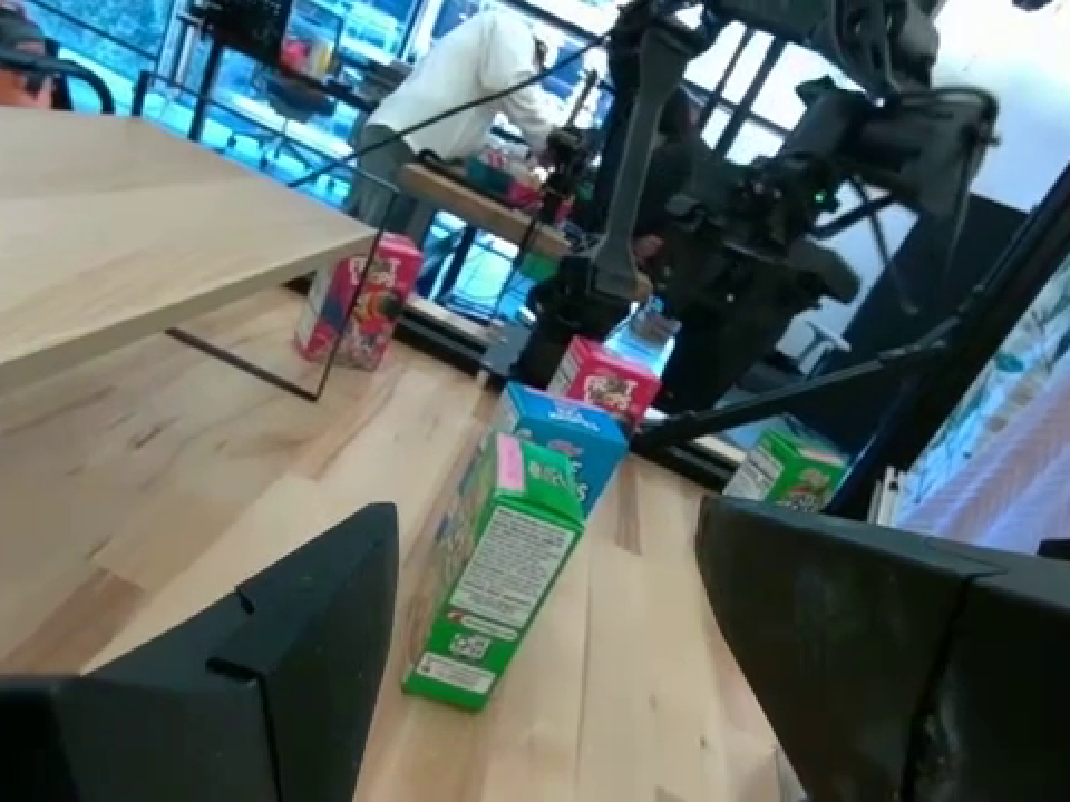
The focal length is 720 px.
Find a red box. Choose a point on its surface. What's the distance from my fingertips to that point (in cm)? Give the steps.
Where the fingertips would meet: pixel (547, 535), depth ≈ 11.0 cm
Red box: pixel (598, 379), depth ≈ 61.1 cm
Forward = object depth − fingertip depth = 61.1 − 11.0 = 50.1 cm
Right of the fingertips ≈ 9.0 cm
Down from the fingertips ≈ -4.4 cm
Straight-line distance = √(forward² + right² + down²) = √(50.1² + 9.0² + (-4.4)²) = 51.1 cm
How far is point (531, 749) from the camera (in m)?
0.358
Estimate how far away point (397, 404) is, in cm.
64.6
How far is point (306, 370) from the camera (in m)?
0.626
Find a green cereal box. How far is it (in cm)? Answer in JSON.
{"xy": [509, 533], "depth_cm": 31.6}
